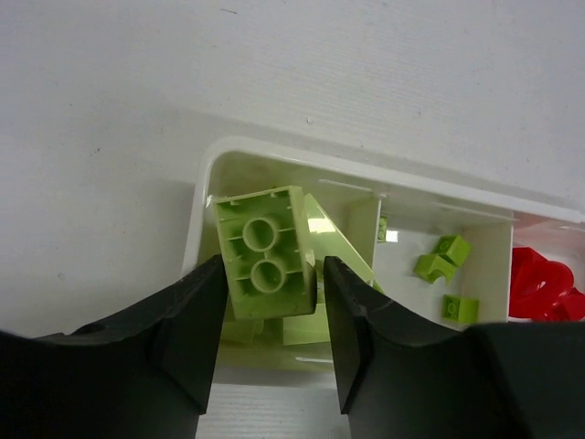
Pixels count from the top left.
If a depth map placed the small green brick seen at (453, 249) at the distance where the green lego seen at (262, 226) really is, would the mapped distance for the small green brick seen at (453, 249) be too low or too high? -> Too low.
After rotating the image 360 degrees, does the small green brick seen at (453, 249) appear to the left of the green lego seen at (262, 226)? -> No.
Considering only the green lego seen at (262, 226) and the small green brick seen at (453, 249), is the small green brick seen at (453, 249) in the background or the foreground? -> The background.
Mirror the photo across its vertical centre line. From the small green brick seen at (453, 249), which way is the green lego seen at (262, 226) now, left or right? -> Right.
